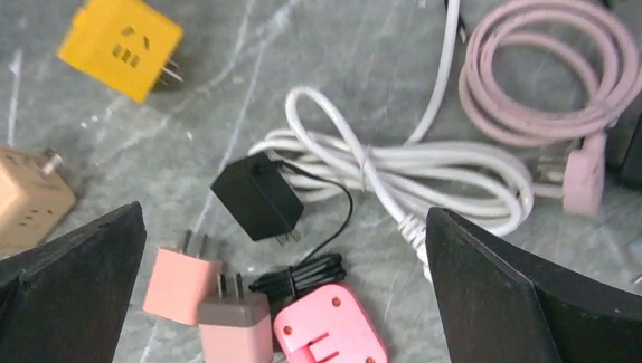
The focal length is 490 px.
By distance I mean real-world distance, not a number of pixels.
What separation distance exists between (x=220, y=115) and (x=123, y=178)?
0.292 ft

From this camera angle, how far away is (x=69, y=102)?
14.98 inches

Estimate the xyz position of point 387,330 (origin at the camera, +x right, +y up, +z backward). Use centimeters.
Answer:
(4.1, -9.3, -31.2)

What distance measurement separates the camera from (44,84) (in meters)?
0.388

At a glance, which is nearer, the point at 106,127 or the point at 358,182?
the point at 358,182

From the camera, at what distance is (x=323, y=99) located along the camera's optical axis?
301mm

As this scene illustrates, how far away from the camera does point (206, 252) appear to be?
34.2 centimetres

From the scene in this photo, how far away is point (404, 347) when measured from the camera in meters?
0.309

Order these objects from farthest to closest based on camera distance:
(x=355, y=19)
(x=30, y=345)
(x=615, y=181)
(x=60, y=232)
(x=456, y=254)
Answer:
1. (x=60, y=232)
2. (x=355, y=19)
3. (x=615, y=181)
4. (x=456, y=254)
5. (x=30, y=345)

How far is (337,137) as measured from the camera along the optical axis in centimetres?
33.3

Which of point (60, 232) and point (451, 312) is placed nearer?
point (451, 312)

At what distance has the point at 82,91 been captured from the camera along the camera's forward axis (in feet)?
1.244

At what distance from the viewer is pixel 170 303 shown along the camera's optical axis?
12.33 inches

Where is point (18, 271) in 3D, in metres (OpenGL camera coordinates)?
(-0.058, -0.017, -0.091)

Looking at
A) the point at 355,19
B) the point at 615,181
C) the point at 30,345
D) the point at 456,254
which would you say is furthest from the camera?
the point at 355,19

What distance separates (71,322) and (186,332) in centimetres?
24.8

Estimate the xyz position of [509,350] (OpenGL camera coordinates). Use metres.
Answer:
(0.035, -0.031, -0.093)

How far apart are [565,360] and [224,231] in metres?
0.287

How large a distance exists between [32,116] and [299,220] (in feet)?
0.791

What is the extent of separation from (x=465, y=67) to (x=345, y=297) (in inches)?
6.46

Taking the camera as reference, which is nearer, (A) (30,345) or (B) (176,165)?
(A) (30,345)

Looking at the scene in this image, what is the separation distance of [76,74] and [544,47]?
35.1cm

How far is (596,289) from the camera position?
8.5 centimetres
